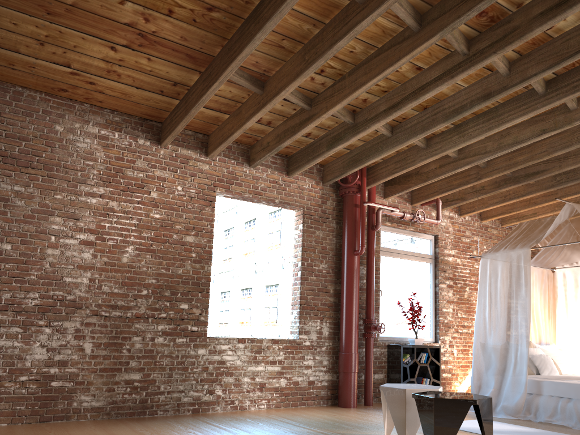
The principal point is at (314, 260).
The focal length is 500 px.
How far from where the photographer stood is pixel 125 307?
216 inches

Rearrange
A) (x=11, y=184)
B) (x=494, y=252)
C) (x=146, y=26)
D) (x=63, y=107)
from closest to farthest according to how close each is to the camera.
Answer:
(x=146, y=26) → (x=11, y=184) → (x=63, y=107) → (x=494, y=252)

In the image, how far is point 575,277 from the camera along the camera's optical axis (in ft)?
25.1

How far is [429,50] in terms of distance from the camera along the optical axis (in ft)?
14.9

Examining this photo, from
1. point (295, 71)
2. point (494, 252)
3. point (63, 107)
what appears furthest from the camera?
point (494, 252)

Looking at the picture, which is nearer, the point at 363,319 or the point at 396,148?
the point at 396,148

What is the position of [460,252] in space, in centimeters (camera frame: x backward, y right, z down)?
(-869, 253, -15)

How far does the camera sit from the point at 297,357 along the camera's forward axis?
6628 millimetres

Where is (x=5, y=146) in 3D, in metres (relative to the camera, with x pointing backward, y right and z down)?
(-5.00, -3.11, -1.14)

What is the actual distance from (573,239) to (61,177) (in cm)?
668

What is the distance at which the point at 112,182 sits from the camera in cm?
555

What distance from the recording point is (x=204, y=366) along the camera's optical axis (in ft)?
19.4

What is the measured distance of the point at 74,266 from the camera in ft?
17.2

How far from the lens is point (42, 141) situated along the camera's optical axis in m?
5.20

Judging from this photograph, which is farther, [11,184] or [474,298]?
[474,298]

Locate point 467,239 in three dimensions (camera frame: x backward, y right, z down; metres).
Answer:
(-8.83, 2.69, -0.37)

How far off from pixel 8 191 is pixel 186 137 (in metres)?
2.03

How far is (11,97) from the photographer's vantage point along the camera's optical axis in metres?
5.08

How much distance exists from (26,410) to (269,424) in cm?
237

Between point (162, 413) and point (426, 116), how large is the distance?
4.42m

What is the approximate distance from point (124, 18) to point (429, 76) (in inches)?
108

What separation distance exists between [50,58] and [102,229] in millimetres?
1738

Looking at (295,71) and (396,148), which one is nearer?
(295,71)
